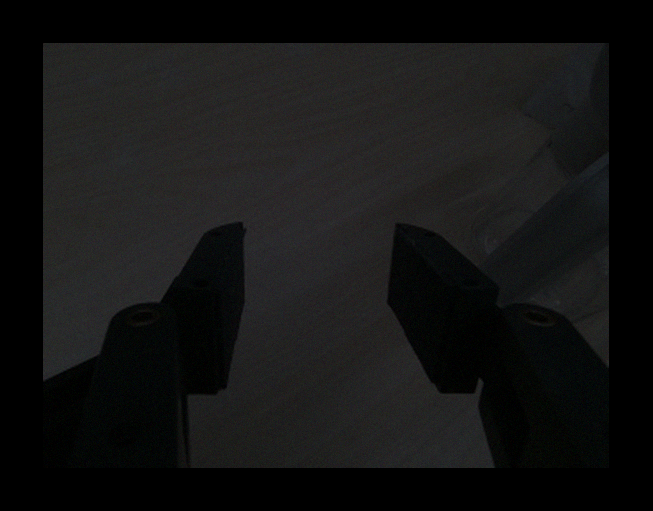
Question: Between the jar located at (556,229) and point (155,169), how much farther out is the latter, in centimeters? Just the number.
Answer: 6.0

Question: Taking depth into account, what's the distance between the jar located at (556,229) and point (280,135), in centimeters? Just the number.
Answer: 15.9

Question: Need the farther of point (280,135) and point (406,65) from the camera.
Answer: point (406,65)

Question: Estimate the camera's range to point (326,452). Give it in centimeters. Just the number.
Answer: 14.6

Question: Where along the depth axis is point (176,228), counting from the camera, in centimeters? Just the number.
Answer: 18.4

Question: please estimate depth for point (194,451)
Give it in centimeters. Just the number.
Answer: 13.5

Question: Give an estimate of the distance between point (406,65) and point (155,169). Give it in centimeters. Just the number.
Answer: 22.1

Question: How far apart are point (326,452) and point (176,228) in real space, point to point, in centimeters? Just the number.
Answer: 12.1

